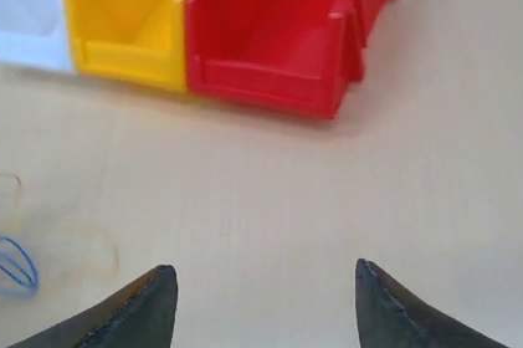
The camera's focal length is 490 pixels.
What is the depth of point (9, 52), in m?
0.455
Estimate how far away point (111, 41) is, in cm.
43.6
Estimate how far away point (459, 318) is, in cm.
27.4
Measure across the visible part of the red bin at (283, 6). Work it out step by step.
Physical size ≈ 14.4 cm
Edges: (185, 14), (378, 14)
Size in the image = 378 - 185 = 193 px
